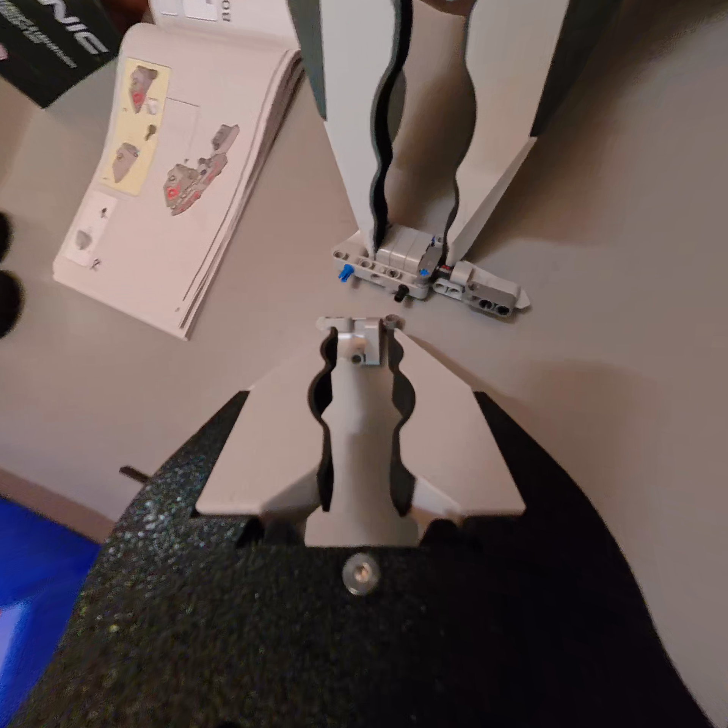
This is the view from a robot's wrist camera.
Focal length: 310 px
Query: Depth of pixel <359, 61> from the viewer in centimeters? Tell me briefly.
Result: Maybe 10.2 cm.
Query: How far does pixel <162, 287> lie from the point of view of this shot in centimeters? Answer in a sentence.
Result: It's roughly 19.9 cm from the lens.
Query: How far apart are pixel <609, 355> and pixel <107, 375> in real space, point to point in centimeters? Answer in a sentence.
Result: My estimate is 29.2 cm.
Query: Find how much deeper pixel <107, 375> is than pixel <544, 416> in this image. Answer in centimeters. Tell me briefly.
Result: Around 5.6 cm deeper.
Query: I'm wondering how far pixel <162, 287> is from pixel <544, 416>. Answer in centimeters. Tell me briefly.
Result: 23.6 cm or so.
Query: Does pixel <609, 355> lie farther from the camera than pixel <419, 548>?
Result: yes
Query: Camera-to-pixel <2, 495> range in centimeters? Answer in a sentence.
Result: Pixel <2, 495> sits about 21.0 cm away.
